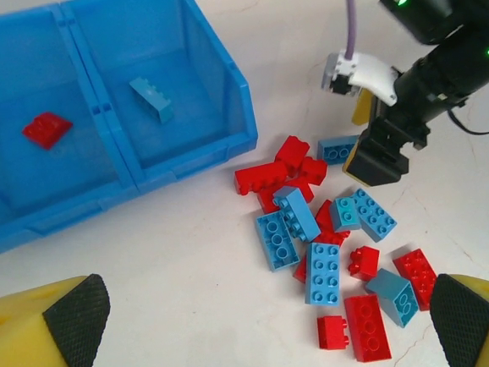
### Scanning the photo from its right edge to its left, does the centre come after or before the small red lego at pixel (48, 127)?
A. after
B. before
B

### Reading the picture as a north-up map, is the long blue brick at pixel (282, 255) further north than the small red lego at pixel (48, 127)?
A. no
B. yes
A

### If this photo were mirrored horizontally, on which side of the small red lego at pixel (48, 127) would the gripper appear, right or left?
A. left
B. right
A

